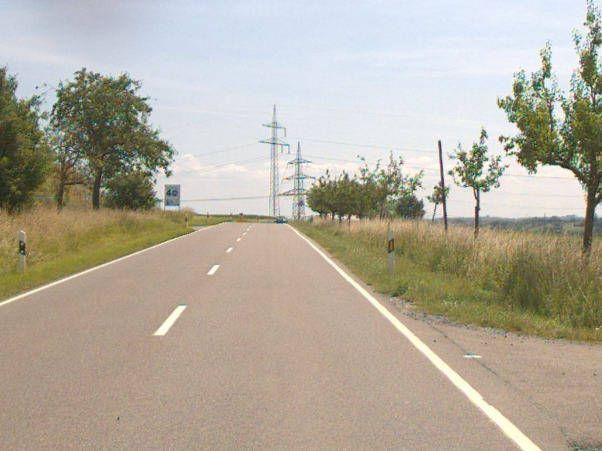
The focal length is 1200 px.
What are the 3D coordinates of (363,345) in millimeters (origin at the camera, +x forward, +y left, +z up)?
(13326, -691, -1267)

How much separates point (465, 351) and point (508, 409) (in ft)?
12.0

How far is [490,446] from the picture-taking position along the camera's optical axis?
25.8 feet

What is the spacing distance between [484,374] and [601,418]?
2112mm

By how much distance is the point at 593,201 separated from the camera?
21030 millimetres

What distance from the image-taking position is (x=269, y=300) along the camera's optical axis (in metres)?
19.5

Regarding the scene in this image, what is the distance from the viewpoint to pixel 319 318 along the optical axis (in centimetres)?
1629

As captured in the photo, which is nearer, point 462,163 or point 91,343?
point 91,343

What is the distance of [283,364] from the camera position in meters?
11.7

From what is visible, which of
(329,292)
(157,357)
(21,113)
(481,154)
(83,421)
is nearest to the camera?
(83,421)

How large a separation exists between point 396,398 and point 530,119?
12.4 m

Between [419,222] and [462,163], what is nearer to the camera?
[462,163]

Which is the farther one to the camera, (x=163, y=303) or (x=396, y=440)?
(x=163, y=303)

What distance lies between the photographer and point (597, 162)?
20.5 metres

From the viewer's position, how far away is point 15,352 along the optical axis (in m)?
12.7

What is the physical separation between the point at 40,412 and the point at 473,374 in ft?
13.7

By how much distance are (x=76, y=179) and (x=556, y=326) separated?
122 ft

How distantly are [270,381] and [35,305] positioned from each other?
953 centimetres

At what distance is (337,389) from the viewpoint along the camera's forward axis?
10174mm

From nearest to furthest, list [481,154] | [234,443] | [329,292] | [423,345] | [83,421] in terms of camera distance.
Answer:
[234,443], [83,421], [423,345], [329,292], [481,154]

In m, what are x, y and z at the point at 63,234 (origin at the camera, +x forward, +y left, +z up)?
(35.85, 7.09, -0.24)

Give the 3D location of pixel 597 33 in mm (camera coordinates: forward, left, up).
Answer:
(21118, -5230, 3236)

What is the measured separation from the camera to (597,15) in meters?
21.1
